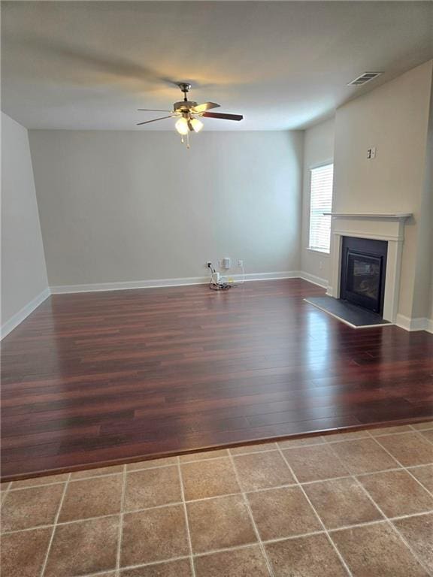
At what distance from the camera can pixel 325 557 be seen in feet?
4.55

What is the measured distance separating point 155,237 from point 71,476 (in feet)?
15.7

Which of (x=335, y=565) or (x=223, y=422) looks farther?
(x=223, y=422)

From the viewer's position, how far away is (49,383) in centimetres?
286

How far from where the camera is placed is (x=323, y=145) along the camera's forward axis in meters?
5.68

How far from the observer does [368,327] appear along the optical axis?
154 inches

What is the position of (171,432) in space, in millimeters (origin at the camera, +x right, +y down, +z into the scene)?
(-285, 903, 2158)

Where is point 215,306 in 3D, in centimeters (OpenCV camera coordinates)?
(-2, 26, 498)

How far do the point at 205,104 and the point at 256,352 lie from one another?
2.51 meters

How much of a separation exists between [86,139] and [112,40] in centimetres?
334

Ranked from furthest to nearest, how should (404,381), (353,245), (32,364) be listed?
(353,245) > (32,364) > (404,381)

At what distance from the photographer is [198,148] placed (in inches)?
238

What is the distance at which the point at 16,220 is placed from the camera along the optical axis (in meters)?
4.75

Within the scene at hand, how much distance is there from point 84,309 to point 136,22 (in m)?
3.65

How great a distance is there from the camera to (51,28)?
8.09ft

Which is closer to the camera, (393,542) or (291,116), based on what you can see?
(393,542)

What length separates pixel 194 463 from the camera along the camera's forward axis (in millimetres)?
1898

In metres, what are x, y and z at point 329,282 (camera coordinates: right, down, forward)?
(1.77, -0.10, 5.38)

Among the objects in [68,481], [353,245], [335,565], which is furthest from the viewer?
[353,245]

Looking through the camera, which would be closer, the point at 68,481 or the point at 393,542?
the point at 393,542

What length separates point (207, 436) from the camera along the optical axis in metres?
2.11

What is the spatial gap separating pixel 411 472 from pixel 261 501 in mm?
826

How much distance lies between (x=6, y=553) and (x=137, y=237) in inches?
203
